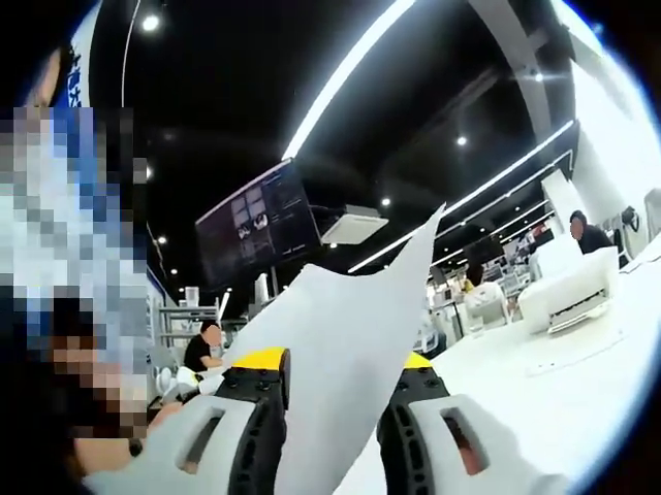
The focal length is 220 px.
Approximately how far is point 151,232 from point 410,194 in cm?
449.4

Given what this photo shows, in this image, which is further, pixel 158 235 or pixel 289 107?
pixel 158 235

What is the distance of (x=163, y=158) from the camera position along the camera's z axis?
1810 millimetres

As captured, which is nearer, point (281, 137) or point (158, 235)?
point (281, 137)

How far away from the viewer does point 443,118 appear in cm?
206.1

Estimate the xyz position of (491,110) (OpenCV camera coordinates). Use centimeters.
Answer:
(213.7, -187.2, 184.6)

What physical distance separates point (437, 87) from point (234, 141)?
2.318 metres

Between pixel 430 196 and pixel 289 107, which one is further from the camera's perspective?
pixel 430 196

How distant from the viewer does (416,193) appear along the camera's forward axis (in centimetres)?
340.4

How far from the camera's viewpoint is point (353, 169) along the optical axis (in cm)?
274.5

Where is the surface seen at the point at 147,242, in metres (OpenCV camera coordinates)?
(-3.328, -0.139, 2.887)

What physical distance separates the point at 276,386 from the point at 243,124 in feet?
7.917

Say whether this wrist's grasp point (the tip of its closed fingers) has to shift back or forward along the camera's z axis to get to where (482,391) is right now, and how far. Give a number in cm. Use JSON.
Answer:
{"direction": "forward", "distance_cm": 17.6}

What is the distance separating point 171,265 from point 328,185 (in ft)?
12.358

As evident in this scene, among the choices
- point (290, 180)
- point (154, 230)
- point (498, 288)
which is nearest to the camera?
point (290, 180)

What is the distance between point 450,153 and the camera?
262.6 centimetres

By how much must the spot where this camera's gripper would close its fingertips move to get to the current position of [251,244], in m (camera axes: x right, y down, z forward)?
(-0.308, -0.076, 0.644)

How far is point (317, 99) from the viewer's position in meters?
1.353

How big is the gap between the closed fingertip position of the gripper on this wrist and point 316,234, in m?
0.580

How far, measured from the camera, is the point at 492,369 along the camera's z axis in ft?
1.260

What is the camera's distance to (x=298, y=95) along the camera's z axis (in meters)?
1.700

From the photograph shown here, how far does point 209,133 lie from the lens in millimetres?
1803

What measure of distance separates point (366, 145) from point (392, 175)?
75.3 cm

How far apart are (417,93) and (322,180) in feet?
5.548

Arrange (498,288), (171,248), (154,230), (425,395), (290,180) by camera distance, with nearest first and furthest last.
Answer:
1. (425,395)
2. (290,180)
3. (498,288)
4. (154,230)
5. (171,248)

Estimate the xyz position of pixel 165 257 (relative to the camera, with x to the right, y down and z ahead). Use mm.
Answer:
(-3369, 139, 3495)

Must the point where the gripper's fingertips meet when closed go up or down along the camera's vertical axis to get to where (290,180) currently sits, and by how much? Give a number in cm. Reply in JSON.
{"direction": "up", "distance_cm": 29.8}
